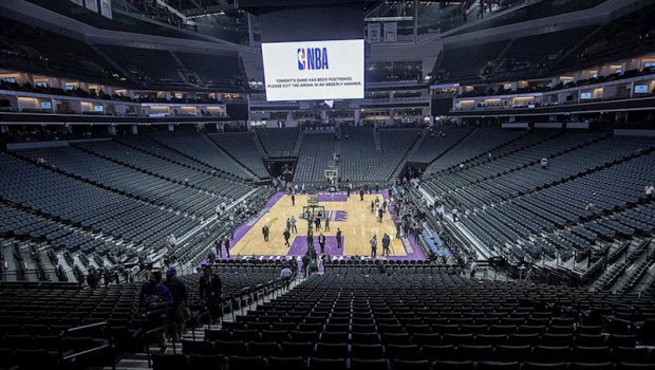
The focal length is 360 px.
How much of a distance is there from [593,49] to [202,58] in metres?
47.0

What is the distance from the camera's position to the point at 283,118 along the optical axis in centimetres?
5891

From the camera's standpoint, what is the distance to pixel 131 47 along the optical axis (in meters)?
44.9

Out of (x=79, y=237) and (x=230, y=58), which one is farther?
(x=230, y=58)

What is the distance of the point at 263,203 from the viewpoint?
1379 inches

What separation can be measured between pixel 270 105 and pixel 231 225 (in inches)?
1372

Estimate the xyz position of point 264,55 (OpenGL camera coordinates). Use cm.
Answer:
(-609, 1254, -3462)

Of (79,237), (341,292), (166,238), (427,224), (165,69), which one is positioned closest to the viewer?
(341,292)

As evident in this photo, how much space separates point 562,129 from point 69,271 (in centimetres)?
4037

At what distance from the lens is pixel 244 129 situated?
179 ft

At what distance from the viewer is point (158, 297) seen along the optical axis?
6.20 meters

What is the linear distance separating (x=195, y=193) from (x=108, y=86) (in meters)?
17.4

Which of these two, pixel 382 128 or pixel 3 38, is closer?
pixel 3 38

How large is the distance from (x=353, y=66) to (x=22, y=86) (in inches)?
1067

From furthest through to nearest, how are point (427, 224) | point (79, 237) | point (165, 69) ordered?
point (165, 69) > point (427, 224) > point (79, 237)

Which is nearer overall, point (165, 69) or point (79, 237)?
point (79, 237)

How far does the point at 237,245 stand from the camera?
79.6ft

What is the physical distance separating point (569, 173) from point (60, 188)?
1322 inches

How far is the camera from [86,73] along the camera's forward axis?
34750 millimetres

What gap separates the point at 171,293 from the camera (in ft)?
21.7

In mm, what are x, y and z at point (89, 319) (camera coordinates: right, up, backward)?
(-4255, -2406, -6383)

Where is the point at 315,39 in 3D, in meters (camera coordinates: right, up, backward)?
(-1.13, 13.45, -33.09)

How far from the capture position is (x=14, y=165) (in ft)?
75.7
